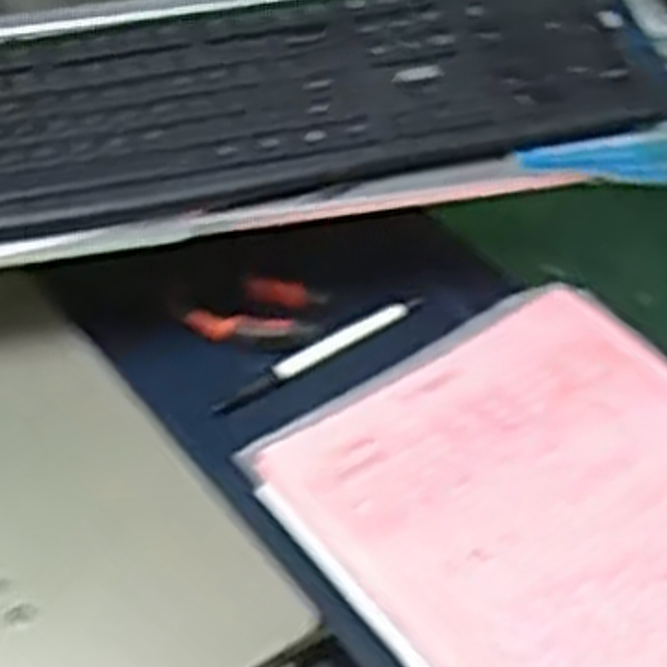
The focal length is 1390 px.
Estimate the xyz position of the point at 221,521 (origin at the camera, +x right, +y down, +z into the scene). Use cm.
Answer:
(-5.7, 9.4, 70.4)

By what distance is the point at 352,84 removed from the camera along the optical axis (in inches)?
29.95

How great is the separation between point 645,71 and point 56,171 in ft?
1.105

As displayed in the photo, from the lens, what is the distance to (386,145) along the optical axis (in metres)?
0.742

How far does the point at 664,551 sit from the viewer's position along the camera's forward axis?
70.1cm

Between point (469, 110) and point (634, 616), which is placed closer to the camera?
point (634, 616)

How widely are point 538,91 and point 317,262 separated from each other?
16.3cm

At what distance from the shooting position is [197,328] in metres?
0.795

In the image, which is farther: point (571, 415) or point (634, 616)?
point (571, 415)

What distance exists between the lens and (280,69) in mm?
766

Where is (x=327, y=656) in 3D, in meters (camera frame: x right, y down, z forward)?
(-0.004, 0.151, 0.663)

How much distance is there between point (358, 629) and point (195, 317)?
21.6 centimetres

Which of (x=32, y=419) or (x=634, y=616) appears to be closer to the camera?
(x=634, y=616)

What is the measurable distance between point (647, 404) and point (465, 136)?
0.170 m

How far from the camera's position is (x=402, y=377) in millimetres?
773

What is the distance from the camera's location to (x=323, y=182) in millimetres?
732

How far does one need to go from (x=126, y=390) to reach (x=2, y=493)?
8.9 cm

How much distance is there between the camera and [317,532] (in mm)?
698

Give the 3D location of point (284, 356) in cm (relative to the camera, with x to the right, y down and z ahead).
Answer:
(-2.8, 1.3, 78.8)

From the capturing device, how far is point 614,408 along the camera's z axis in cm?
75.1

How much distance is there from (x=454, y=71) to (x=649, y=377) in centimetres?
19.6
